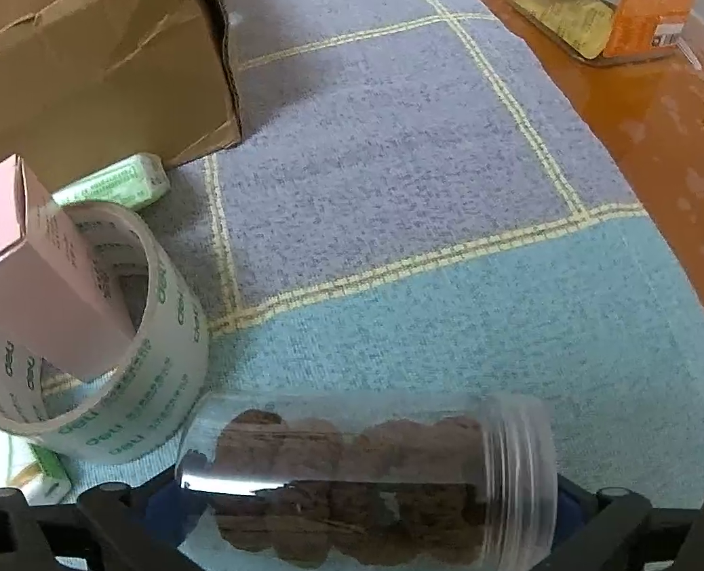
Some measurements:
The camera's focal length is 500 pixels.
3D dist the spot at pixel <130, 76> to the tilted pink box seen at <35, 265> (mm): 89
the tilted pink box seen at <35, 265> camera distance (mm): 119
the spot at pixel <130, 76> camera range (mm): 168
